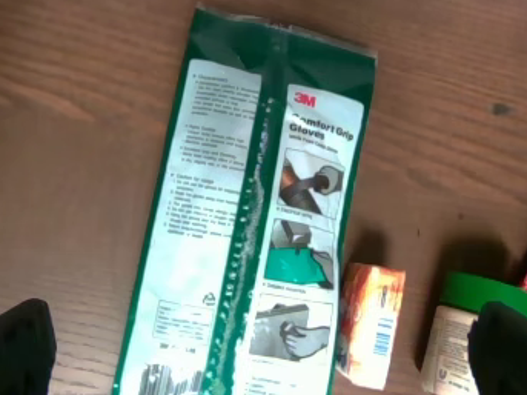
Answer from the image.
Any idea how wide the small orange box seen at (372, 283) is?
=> 33 millimeters wide.
